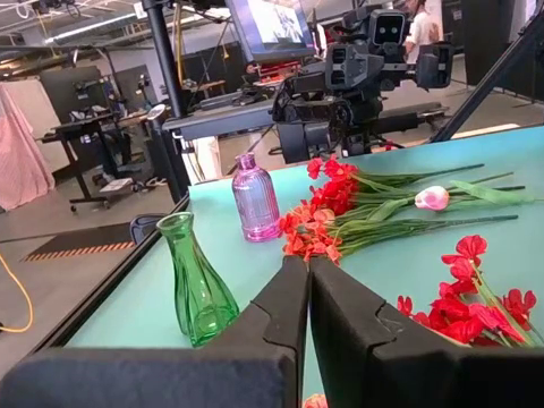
- the surface at column 58, row 96 or the surface at column 363, row 24 farther away: the surface at column 58, row 96
- the surface at column 91, row 159 range from camera: 14.8 feet
- distance camera to the surface at column 10, row 169: 16.3 feet
